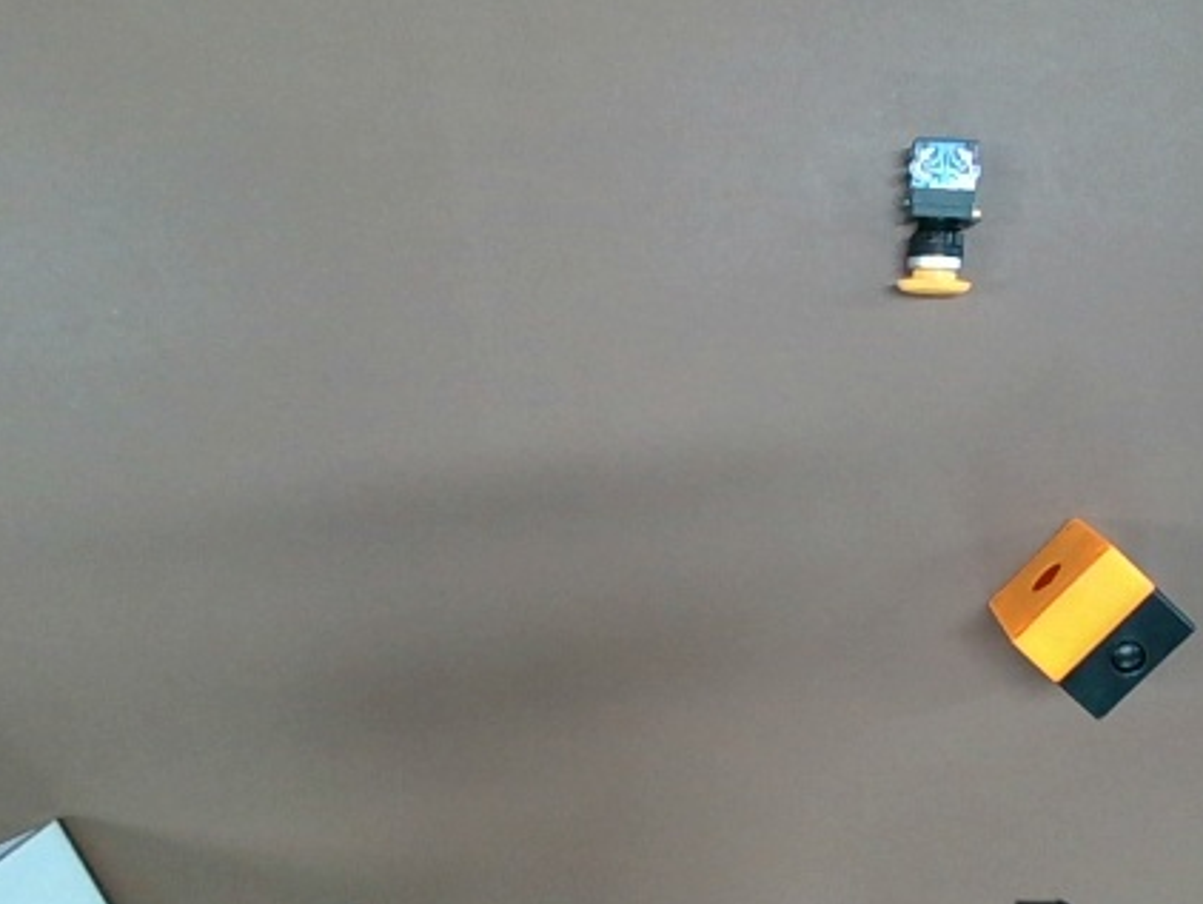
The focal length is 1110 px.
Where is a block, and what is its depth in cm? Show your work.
Pixel: (1081, 611)
Edges: (1030, 560), (1145, 675)
Size in pixels = sqrt((1145 - 1030)^2 + (675 - 560)^2) = 163 px
Real size ≈ 8.8 cm
Depth = focal length * real size / size in pixels = 1110 * 8.8 / 163 = 59.9 cm
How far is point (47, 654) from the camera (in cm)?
65.3
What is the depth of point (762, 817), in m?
0.669
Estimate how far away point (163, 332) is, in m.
0.613
